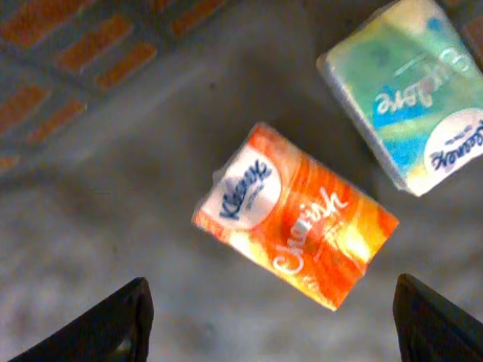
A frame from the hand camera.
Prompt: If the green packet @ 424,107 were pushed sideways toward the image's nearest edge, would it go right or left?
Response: right

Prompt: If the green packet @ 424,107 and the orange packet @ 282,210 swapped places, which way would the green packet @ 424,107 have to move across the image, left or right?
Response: left

